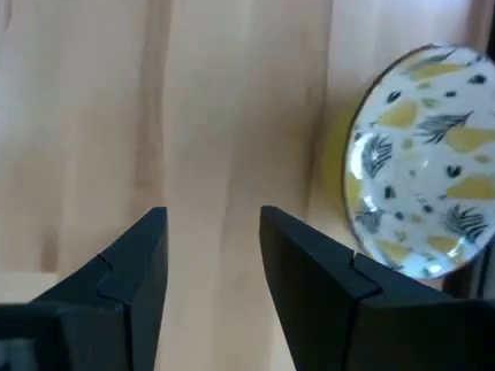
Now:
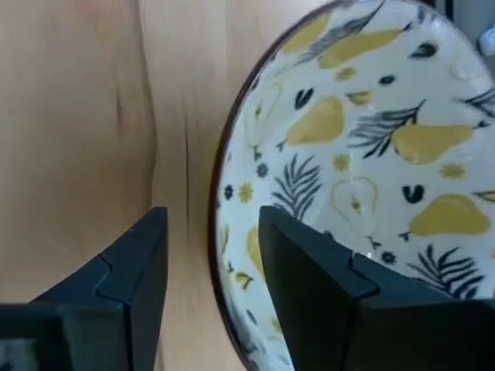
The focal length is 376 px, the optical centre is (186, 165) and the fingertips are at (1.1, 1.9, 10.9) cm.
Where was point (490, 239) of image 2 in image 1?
out of view
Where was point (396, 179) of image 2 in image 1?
[443, 160]
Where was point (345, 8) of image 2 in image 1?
[436, 51]
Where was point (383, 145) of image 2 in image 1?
[439, 137]
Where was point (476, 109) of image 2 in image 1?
out of view
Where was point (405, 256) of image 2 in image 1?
[440, 209]
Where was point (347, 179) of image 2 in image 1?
[409, 156]
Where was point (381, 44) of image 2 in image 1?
[451, 71]
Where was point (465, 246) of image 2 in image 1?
[481, 206]
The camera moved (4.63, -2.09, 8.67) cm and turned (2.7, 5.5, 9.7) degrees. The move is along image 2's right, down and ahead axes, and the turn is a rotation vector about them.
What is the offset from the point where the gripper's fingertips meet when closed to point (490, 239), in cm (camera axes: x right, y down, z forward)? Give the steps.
In image 1: out of view, so can't triangulate
Depth by eye ~ 12.3 cm
Right of the camera ~ 10.1 cm
Down from the camera ~ 2.5 cm
Offset = (right, down, depth) - fingertips = (10.1, 2.5, 12.3) - (1.1, 1.9, 10.9) = (9.0, 0.6, 1.4) cm
Between the fingers? no
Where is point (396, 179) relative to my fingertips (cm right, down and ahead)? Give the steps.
In image 1: (443, 160)
Lens distortion: small
Corrected for the turn = (443, 160) rotated by (-2.7, -5.5, -9.7) degrees = (390, 140)
Shift in y = 140 - 179 = -39 px
Pixels from centre = 140 - 165 = -25 px
Depth = (focal length * move down - pixels from centre * move ahead) / shift = (376 * (-2.09) - (-25) * 8.67) / (-39) = (-785.84 - (-216.75)) / (-39) = -569.09 / (-39) = 14.6 cm
Right of the camera = (x - centre x) * depth / focal length = (396 - 186) * 14.6 / 376 = 8.2 cm
Down from the camera = (y - centre y) * depth / focal length = (179 - 165) * 14.6 / 376 = 0.5 cm
Offset = (right, down, depth) - fingertips = (8.2, 0.5, 14.6) - (1.1, 1.9, 10.9) = (7.1, -1.4, 3.7) cm
Between the fingers? no
